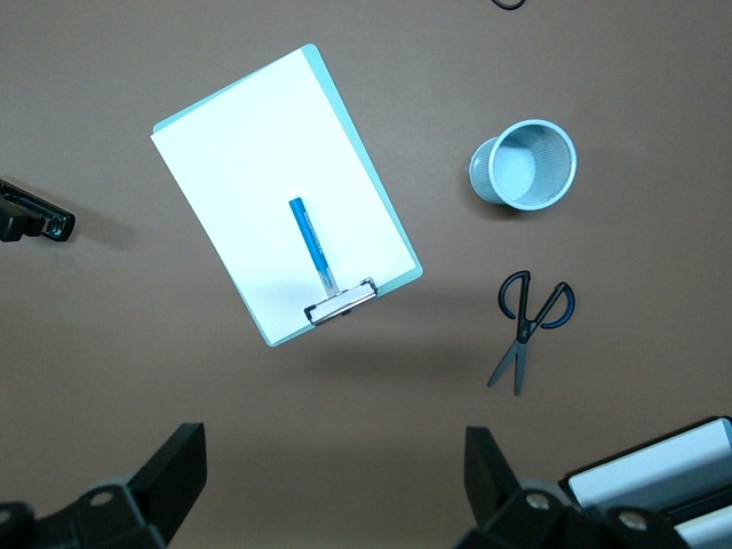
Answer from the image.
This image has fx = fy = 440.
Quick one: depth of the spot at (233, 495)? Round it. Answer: Roughly 60 cm from the viewpoint.
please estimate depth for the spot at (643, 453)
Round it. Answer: Estimated at 58 cm.
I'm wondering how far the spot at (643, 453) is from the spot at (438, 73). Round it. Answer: 55 cm
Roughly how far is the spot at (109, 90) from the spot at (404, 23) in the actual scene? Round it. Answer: I get 36 cm.
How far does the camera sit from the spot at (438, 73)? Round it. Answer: I'd estimate 52 cm.
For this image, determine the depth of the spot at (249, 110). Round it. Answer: Maybe 53 cm.
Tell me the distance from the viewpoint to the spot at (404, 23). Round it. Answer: It's about 52 cm away.
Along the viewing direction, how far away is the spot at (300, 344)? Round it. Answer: About 57 cm from the camera.
